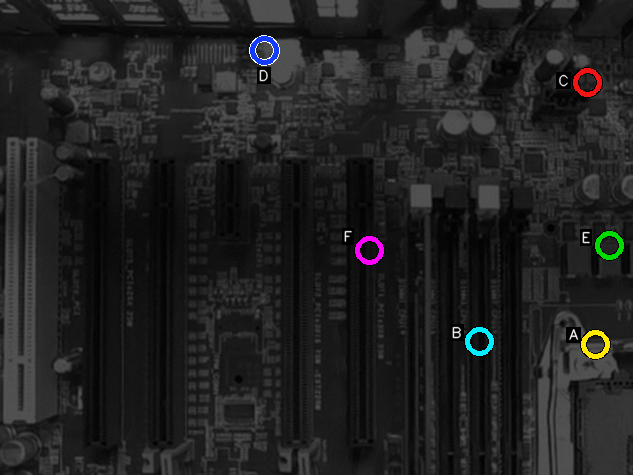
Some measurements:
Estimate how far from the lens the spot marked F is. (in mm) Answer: about 196 millimetres
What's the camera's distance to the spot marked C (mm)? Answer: about 201 millimetres
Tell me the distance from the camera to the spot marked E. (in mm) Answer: about 190 millimetres
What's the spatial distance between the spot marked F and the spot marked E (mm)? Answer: about 79 millimetres
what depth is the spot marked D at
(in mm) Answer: about 210 millimetres
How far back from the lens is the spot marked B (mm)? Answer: about 193 millimetres
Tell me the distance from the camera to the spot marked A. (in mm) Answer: about 189 millimetres
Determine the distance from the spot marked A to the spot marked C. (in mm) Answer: about 89 millimetres
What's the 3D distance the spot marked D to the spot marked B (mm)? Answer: about 120 millimetres
